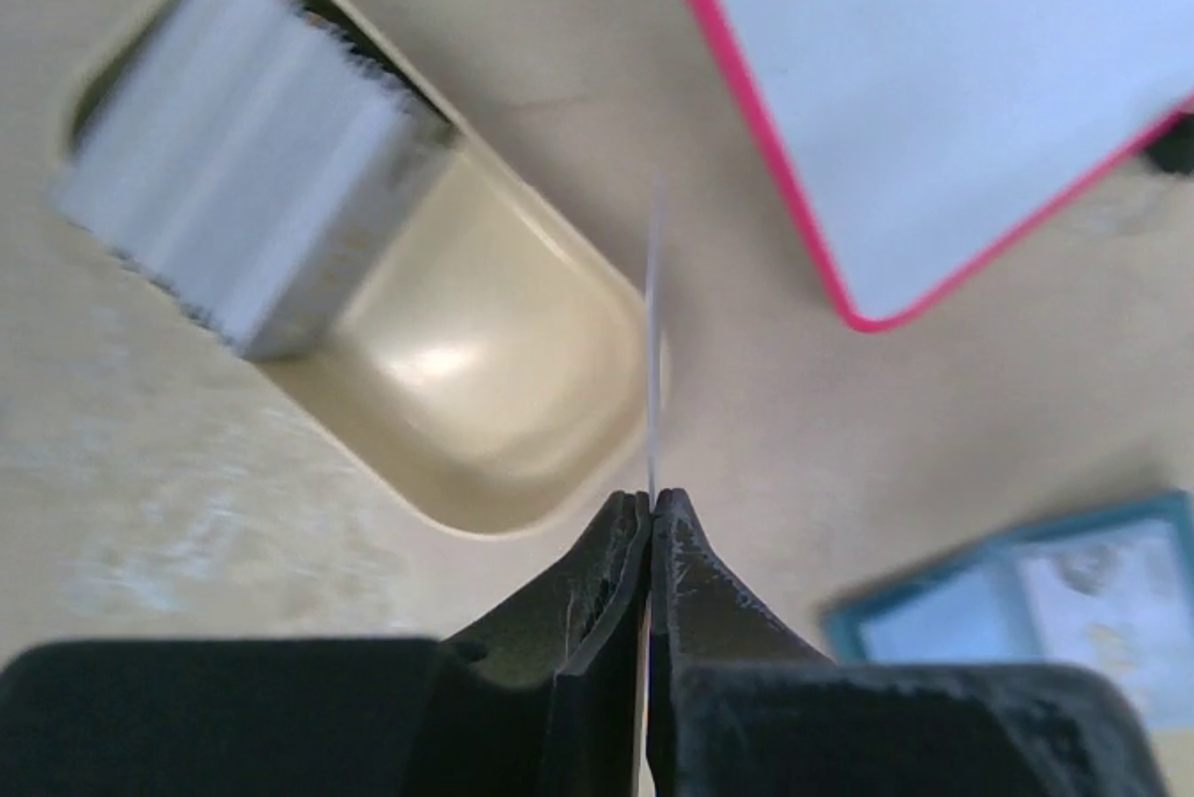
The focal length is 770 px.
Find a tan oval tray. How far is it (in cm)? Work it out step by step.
Pixel: (469, 380)
Edges: (277, 383), (501, 160)
Size in the image = sqrt((501 - 277)^2 + (383 - 160)^2) = 316 px
Physical size: about 10.5 cm
Distance from the camera = focal length * physical size / size in the image = 770 * 10.5 / 316 = 25.6 cm
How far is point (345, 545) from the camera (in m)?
0.284
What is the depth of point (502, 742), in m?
0.044
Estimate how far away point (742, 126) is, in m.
0.279
